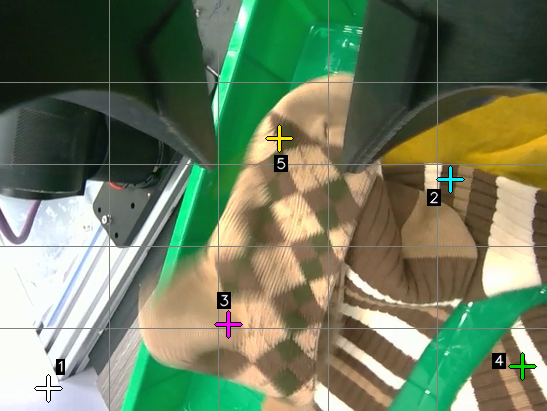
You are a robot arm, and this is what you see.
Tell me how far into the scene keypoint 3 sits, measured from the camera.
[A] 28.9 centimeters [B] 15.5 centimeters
B

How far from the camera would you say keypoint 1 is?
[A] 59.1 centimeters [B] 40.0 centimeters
B

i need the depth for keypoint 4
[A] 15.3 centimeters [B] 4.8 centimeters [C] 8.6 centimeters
A

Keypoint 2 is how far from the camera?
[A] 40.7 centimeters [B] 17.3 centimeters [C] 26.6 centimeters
B

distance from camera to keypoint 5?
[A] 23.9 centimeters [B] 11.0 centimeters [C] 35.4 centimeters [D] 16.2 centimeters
D

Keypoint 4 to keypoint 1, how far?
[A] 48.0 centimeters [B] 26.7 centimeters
A

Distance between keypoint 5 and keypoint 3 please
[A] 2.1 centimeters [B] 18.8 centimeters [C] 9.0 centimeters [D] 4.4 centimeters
C

